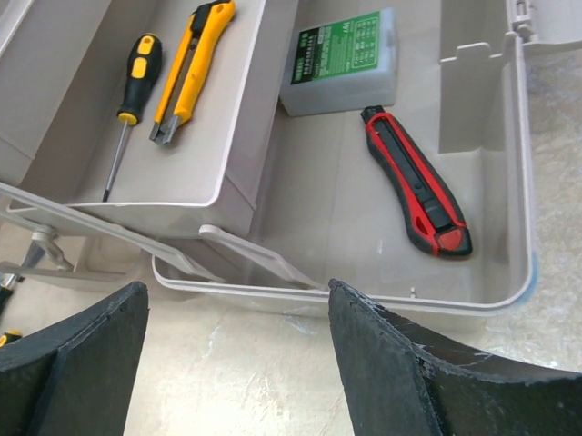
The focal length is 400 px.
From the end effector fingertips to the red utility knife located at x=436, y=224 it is 7.7 inches.
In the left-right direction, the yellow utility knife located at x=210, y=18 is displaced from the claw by 0.8 inches to the left.
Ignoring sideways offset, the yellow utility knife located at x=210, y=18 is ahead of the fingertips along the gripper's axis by 9.7 inches.
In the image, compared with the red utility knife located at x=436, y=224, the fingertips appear lower.
